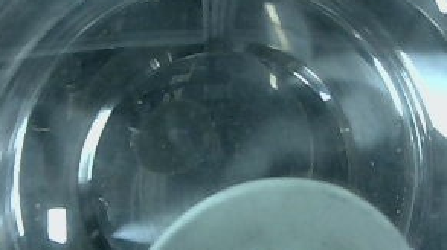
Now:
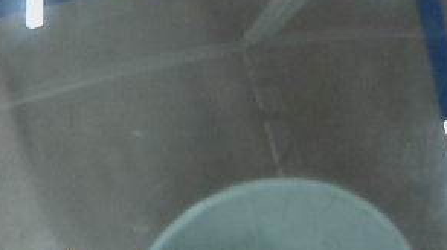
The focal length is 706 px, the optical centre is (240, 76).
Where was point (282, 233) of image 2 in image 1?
moved
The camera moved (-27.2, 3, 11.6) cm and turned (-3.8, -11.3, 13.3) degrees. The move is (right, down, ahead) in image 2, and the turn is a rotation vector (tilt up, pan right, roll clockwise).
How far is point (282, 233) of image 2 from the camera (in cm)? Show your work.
Same point in image 1: it moved, so can't triangulate
Depth ≈ 16.4 cm
